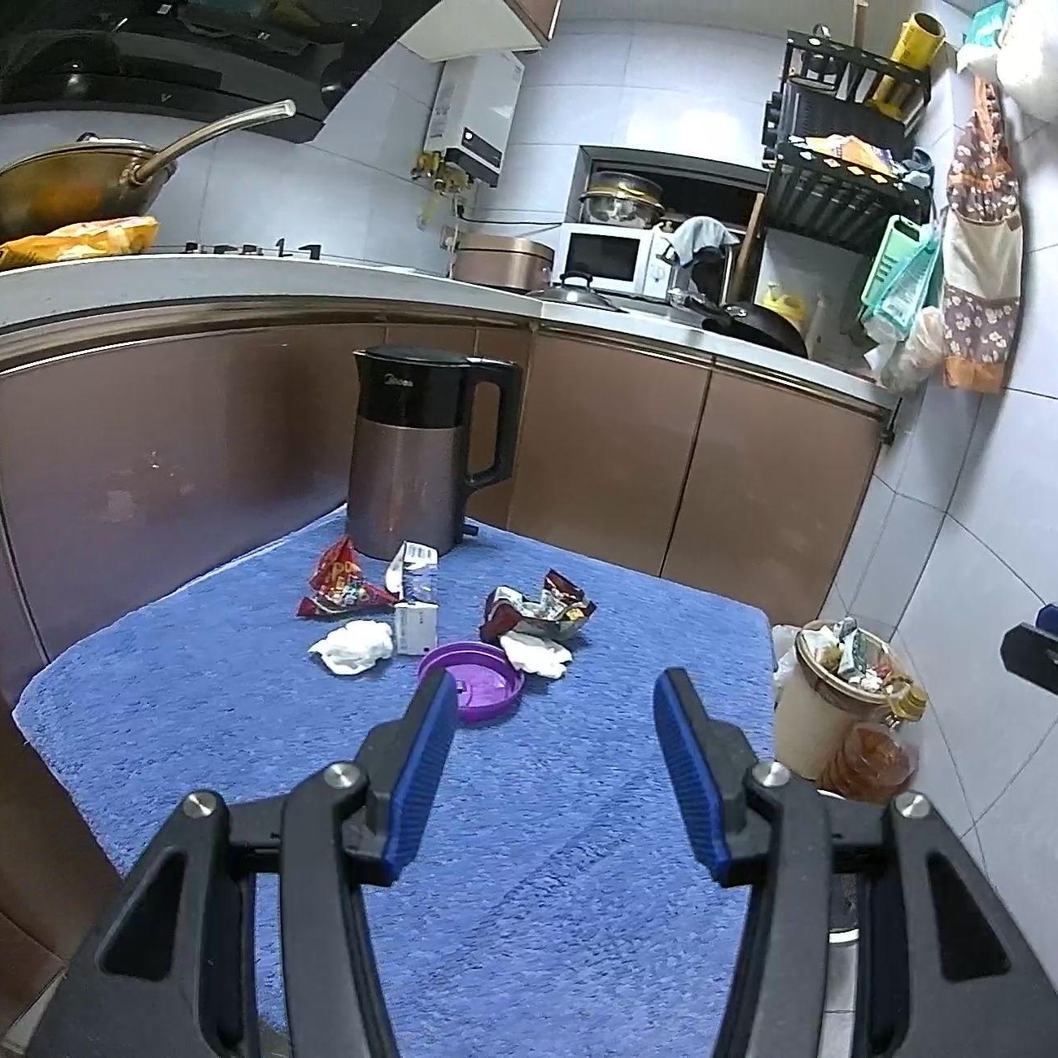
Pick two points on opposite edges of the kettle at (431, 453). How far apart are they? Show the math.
Physical size: about 19.2 cm
Endpoints: (353, 450), (513, 458)
Size in pixels = sqrt((513 - 353)^2 + (458 - 450)^2) = 160 px
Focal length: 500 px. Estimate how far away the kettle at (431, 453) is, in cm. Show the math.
Distance from the camera = focal length * physical size / size in pixels = 500 * 19.2 / 160 = 60.0 cm
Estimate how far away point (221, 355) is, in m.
0.405
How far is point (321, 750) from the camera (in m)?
0.309
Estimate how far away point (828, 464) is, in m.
1.068
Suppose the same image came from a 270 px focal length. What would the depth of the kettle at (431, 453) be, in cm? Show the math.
Distance from the camera = focal length * physical size / size in pixels = 270 * 19.2 / 160 = 32.4 cm
